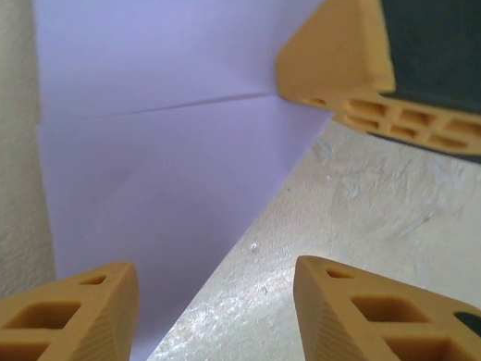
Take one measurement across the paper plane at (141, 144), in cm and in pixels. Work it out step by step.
Actual size ≈ 8.9 cm
Edge pixels: (39, 144), (310, 144)
Size in the image = 310 − 39 = 271 px
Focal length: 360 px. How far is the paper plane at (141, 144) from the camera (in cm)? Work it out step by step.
Distance from the camera = focal length × actual size / size in the image = 360 × 8.9 / 271 = 11.8 cm
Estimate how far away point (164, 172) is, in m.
0.119
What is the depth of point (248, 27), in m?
0.126
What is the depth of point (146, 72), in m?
0.119
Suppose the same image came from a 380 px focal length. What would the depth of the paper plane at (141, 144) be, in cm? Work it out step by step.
Distance from the camera = focal length × actual size / size in the image = 380 × 8.9 / 271 = 12.5 cm
